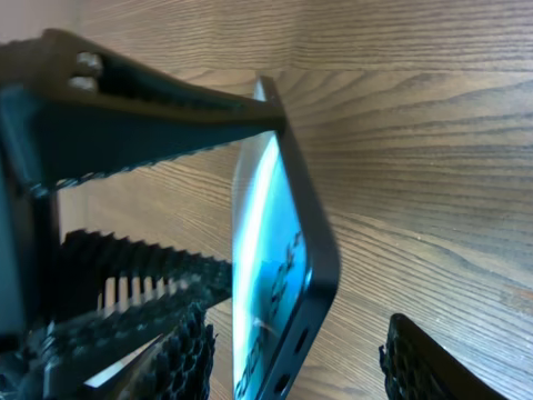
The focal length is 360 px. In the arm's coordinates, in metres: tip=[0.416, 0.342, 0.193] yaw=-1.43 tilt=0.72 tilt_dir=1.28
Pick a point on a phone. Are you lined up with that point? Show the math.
Phone: at (287, 257)
Spot straight below the gripper: (303, 330)
Error right in the picture ≈ -0.004 m
Error up in the picture ≈ 0.020 m
Picture right, in the arm's axes = (cos(yaw), sin(yaw)) = (cos(-1.43), sin(-1.43)) = (0.140, -0.990)
Picture up, in the arm's axes = (-sin(yaw), cos(yaw)) = (0.990, 0.140)
Move = error right × picture right + error up × picture up = -0.004 × (0.140, -0.990) + 0.020 × (0.990, 0.140) = (0.019, 0.007) m
Goal = tip + move = (0.416, 0.342) + (0.019, 0.007) = (0.435, 0.349) m
Length of the move = √(0.019² + 0.007²) = 0.02025 m
Lined up (within 0.02 m)? 0.02025 ≥ 0.02, so no
